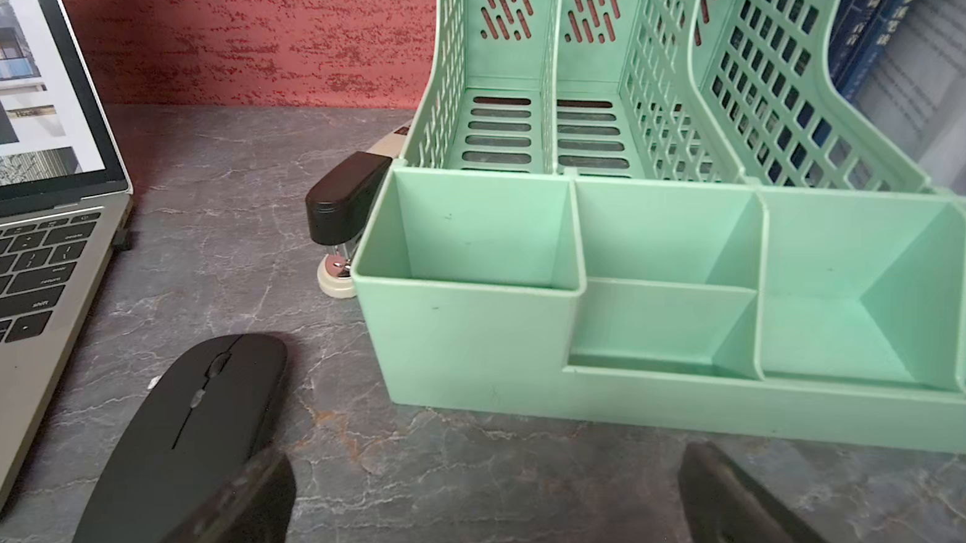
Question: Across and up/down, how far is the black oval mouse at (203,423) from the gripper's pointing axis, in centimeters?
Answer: You'd move 12.1 centimeters left and 6.0 centimeters down.

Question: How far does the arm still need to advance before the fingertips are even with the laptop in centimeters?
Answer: 20.6 centimeters in the pointing direction.

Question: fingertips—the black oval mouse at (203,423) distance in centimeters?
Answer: 14.9 centimeters.

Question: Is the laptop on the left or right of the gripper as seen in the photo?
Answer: Confirmed: left.

